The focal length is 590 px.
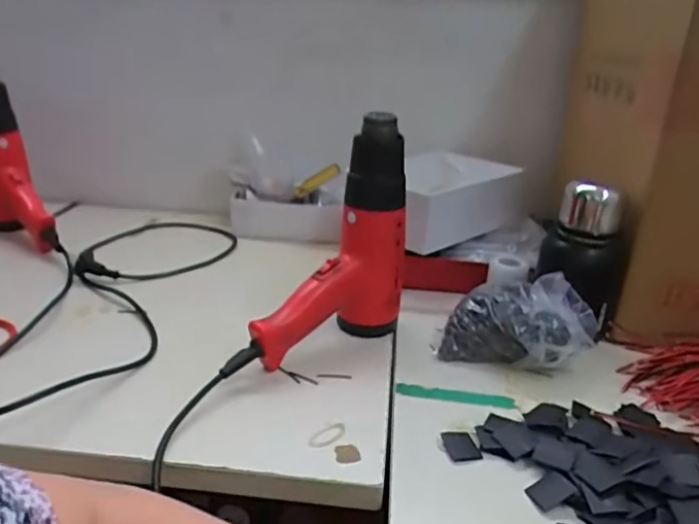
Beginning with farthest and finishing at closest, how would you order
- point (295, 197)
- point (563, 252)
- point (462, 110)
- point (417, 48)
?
point (462, 110) → point (417, 48) → point (295, 197) → point (563, 252)

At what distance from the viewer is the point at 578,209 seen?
63.3cm

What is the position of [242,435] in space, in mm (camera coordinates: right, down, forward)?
(-93, 151, 512)

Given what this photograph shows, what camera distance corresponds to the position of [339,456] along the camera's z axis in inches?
19.15

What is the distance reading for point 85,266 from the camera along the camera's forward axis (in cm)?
76.4

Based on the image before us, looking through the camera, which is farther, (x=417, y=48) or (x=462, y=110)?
(x=462, y=110)

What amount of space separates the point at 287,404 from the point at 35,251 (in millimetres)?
488

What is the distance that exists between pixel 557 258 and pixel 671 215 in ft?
0.396

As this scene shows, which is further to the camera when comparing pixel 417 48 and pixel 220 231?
pixel 417 48

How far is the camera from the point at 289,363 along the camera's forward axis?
613mm

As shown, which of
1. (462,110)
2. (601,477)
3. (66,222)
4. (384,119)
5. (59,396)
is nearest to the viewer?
(601,477)

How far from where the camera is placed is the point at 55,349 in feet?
1.975

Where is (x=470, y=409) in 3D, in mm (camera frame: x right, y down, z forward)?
(113, 137, 549)

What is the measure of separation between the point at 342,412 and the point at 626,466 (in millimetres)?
235

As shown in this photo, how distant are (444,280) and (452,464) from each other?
315mm

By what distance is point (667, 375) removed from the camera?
1.973ft

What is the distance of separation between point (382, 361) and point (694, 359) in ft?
1.034

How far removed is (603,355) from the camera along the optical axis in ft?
2.160

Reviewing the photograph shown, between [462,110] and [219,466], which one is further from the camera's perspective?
[462,110]

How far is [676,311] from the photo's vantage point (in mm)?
654

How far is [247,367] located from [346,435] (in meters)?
0.132

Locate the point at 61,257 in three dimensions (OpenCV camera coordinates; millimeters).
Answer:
(-398, -6, 809)

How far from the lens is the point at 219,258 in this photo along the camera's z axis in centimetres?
83.5
